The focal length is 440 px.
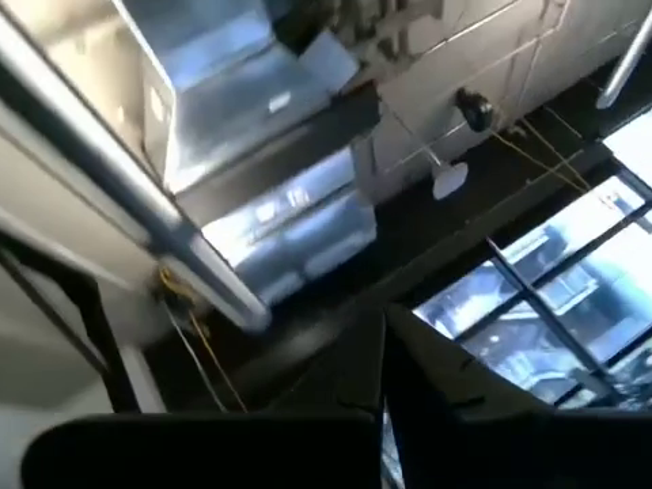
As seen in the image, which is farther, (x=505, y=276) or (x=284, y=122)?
(x=505, y=276)

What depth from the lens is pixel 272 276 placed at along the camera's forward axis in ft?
8.451

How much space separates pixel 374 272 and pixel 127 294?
149.9 centimetres

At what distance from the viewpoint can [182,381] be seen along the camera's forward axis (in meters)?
2.893

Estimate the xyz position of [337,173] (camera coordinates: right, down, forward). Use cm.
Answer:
(6.2, -36.2, 224.1)

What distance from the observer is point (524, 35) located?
8.064 ft

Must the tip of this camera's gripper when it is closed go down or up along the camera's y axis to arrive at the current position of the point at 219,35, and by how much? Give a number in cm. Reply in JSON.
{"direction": "up", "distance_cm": 71.8}

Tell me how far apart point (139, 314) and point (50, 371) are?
62.9cm

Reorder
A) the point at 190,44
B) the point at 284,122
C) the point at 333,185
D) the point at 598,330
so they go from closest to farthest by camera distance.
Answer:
the point at 190,44 → the point at 284,122 → the point at 333,185 → the point at 598,330

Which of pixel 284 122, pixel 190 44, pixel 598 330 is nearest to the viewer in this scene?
pixel 190 44

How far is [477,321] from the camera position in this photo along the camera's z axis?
2854 millimetres

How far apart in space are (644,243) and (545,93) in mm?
1220

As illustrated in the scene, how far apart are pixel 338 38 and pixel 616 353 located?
2480 millimetres

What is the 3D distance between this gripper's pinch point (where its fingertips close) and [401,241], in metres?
2.906

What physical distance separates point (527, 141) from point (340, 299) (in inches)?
69.43

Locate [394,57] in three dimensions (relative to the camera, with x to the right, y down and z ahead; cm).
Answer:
(31.2, -84.4, 197.3)

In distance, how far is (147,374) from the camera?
2929 mm

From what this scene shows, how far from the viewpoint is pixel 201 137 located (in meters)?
1.720

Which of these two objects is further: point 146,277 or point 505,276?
point 505,276

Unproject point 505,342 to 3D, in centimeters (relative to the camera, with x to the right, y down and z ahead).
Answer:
(116.7, 63.8, 278.9)

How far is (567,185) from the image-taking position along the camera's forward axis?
2977mm

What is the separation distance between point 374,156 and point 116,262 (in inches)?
59.89

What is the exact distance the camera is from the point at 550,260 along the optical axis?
9.474ft

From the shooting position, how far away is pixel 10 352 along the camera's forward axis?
6.282 ft

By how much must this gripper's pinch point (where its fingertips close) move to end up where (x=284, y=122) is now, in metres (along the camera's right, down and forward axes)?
(-0.186, -0.527, 1.744)

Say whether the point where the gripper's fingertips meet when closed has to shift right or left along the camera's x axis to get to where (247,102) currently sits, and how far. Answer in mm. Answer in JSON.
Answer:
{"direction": "left", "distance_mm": 312}

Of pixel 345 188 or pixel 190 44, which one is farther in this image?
pixel 345 188
